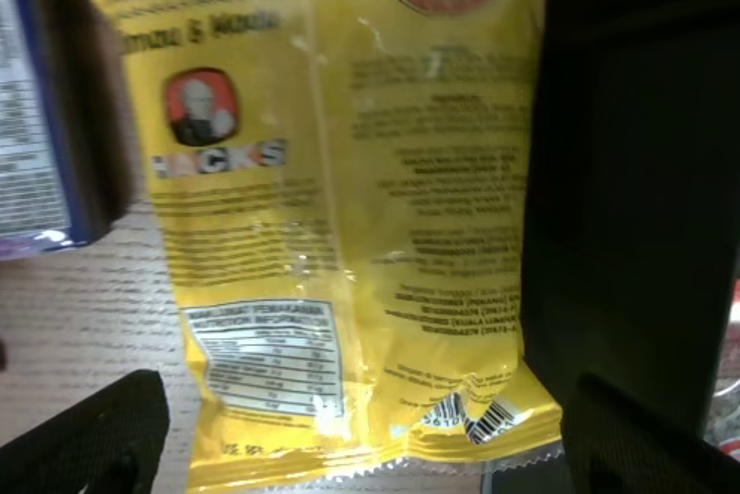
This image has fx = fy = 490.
Prompt: What is the separation between the fingertips and the yellow packet seen at (332, 69)? Answer in a sentence.
Response: The yellow packet seen at (332, 69) is located 6.5 centimetres from the end effector's fingertips.

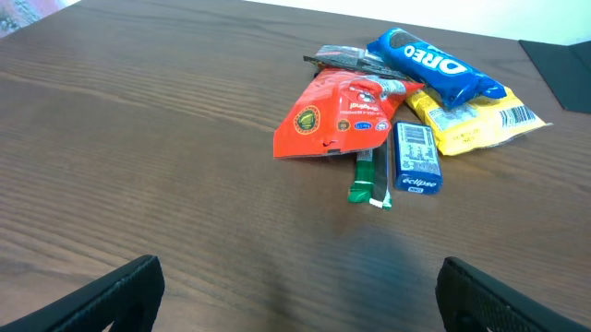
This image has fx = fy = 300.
Prompt: What is the separation between the fingertips and the yellow packet seen at (485, 123)? Answer in a sentence.
Response: The yellow packet seen at (485, 123) is located 28.6 centimetres from the end effector's fingertips.

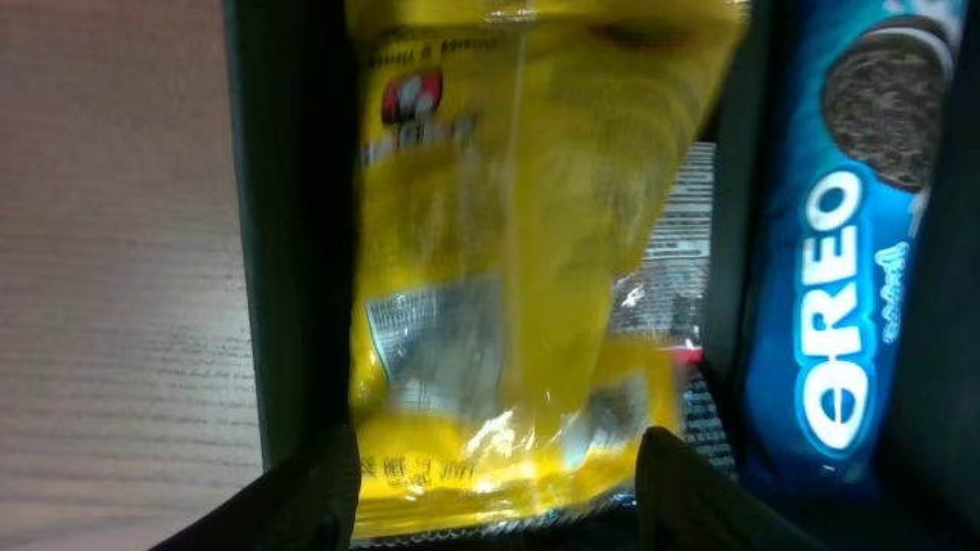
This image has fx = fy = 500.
Prompt: What is the separation between the fingertips and the Oreo pack seen at (868, 75)? Answer in a sentence.
Response: The Oreo pack seen at (868, 75) is located 14.0 centimetres from the end effector's fingertips.

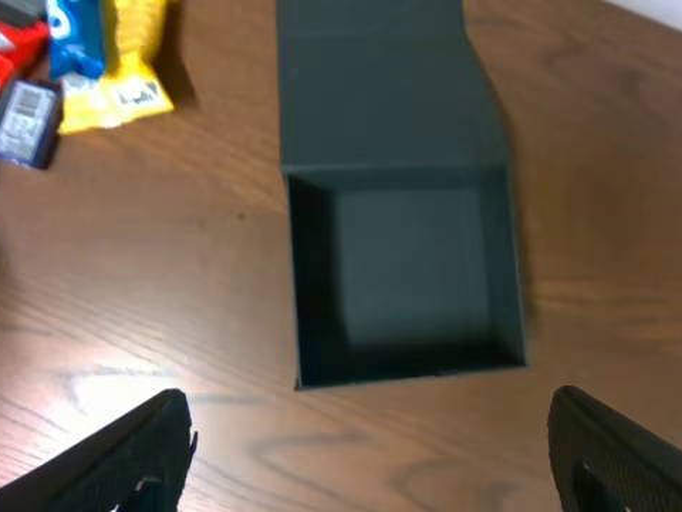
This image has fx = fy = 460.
Prompt: What is the separation between the fingertips and the box seen at (397, 165)? Answer in a sentence.
Response: The box seen at (397, 165) is located 37.6 centimetres from the end effector's fingertips.

